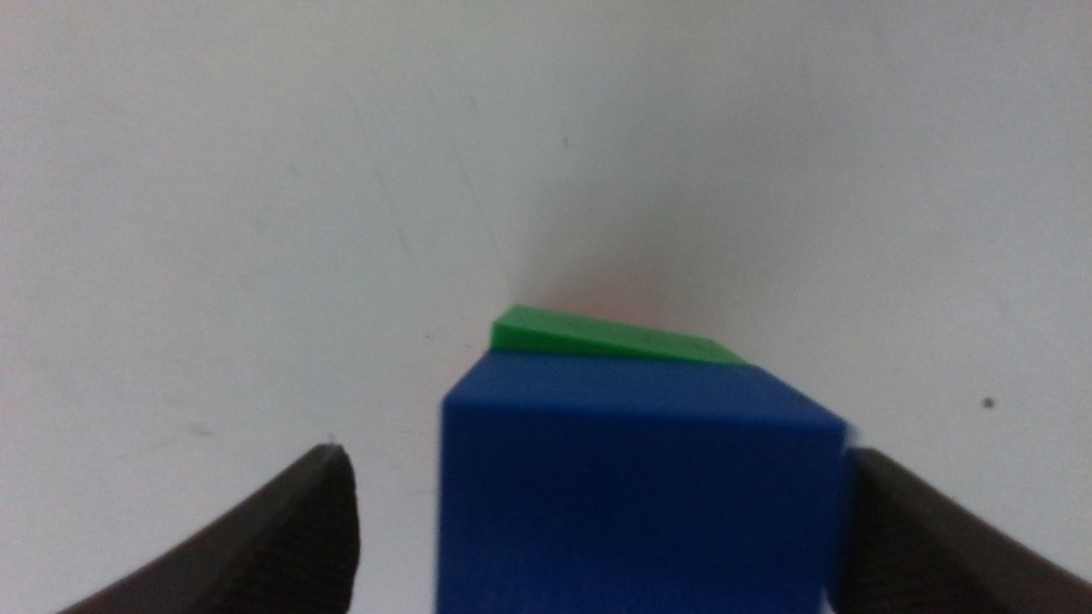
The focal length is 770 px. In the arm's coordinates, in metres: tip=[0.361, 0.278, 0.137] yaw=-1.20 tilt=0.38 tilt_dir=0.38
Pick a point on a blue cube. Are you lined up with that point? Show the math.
Blue cube: pixel (640, 497)
Going straight down, the gripper lands at: (580, 505)
Gap right in the image ~ 0.009 m
Gap up in the image ~ 0.002 m
Image right, in the arm's axes = (cos(yaw), sin(yaw)) = (cos(-1.20), sin(-1.20)) = (0.362, -0.932)
Image up, in the arm's axes = (-sin(yaw), cos(yaw)) = (0.932, 0.362)
Move = gap right * image right + gap up * image up = 0.009 * (0.362, -0.932) + 0.002 * (0.932, 0.362) = (0.005, -0.008) m
New position = tip + move = (0.361, 0.278) + (0.005, -0.008) = (0.366, 0.270) m
Distance to move = sqrt(0.005**2 + (-0.008)**2) = 0.009 m
Lined up (within 0.02 m)? 0.009 < 0.02, so yes
